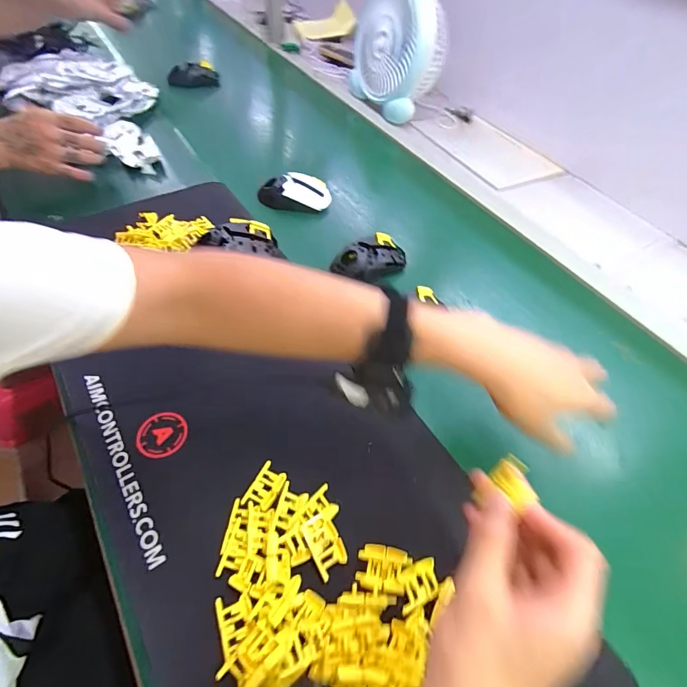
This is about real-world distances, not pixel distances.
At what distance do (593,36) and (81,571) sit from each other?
1313 mm

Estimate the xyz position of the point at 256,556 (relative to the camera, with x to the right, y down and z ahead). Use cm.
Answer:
(-7.2, 17.7, 32.2)

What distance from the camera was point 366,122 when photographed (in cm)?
91.0

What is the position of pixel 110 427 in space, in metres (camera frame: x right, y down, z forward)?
(-0.236, 0.085, 0.392)

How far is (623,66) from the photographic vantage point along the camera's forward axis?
2.773ft

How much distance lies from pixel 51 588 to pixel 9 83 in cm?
95.3

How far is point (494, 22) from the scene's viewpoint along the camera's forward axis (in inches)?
37.52

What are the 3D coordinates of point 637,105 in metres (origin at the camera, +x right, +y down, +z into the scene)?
(0.660, -0.535, 0.868)

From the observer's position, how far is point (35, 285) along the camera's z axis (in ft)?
0.723

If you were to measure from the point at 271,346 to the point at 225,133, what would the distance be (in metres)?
0.980

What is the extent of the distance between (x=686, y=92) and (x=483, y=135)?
1.289 ft

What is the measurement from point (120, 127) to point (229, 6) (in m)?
0.971

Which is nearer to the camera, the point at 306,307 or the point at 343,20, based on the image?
the point at 306,307

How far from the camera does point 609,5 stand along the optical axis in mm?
800

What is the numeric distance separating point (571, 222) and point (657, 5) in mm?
458

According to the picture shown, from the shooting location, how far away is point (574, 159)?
3.248ft

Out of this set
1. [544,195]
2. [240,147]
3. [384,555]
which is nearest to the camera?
[384,555]

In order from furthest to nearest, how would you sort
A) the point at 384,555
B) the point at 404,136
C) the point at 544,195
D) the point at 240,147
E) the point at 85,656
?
the point at 240,147
the point at 404,136
the point at 544,195
the point at 85,656
the point at 384,555

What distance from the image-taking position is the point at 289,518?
0.341 m

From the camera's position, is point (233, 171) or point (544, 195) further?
point (233, 171)

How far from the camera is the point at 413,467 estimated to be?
1.391 ft

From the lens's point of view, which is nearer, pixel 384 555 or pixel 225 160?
pixel 384 555

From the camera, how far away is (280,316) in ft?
0.909
